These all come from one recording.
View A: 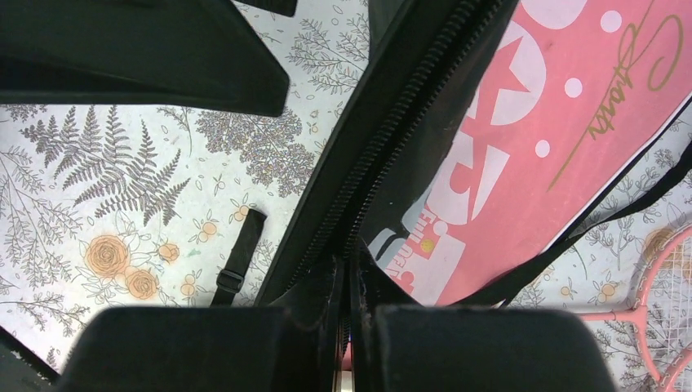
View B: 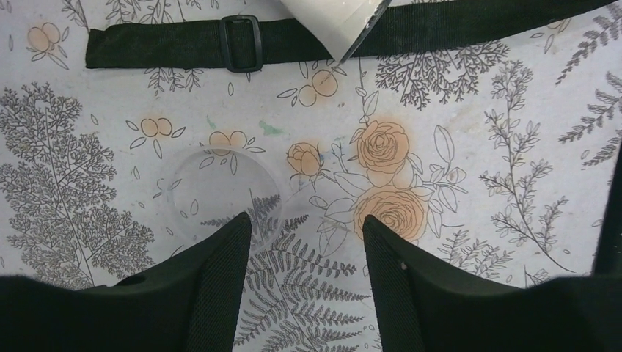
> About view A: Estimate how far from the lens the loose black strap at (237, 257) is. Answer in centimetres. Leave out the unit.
32.3
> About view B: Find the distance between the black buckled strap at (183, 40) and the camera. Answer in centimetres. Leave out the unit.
14.1
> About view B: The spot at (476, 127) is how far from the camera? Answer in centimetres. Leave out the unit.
15.2
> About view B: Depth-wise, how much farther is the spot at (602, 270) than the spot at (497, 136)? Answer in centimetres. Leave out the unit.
2.6
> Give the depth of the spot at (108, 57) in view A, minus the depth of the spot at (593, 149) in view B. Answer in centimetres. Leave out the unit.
-8.0
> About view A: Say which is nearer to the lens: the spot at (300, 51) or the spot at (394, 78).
spot at (394, 78)
